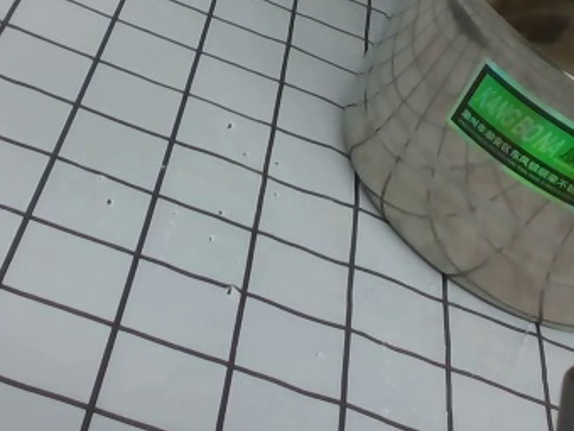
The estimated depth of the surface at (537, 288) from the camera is 50.0 centimeters.
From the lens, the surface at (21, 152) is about 46.0 centimeters away.
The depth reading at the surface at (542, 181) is 46.0 centimeters.
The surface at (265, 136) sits 54.1 centimeters from the camera.
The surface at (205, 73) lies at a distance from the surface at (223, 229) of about 12.0 centimeters.
